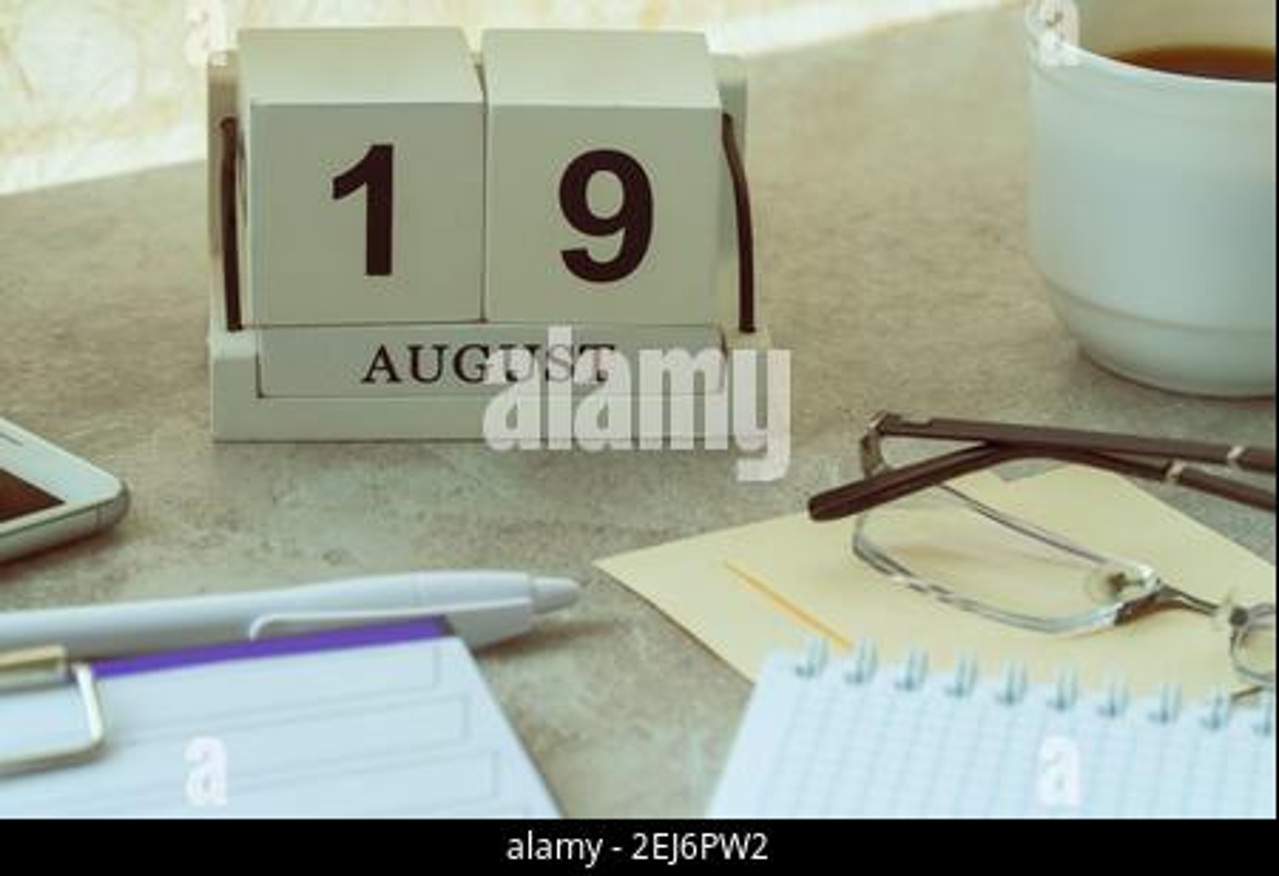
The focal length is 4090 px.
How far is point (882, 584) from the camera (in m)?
0.762
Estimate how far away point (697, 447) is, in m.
0.818
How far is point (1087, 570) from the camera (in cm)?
76.5
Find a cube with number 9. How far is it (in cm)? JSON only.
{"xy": [601, 177], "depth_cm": 79.7}
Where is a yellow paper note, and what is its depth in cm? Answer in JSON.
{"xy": [868, 607], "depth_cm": 75.4}
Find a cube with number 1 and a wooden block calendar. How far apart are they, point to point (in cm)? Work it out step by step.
Cube with number 1: at (362, 177), depth ≈ 79.4 cm
Wooden block calendar: at (467, 223), depth ≈ 80.0 cm
Gap across the image ≈ 2.2 cm
Depth gap = 80.0 − 79.4 = 0.6 cm
Straight-line distance = √(gap across the image² + depth gap²) = √(2.2² + 0.6²) = 2.3 cm
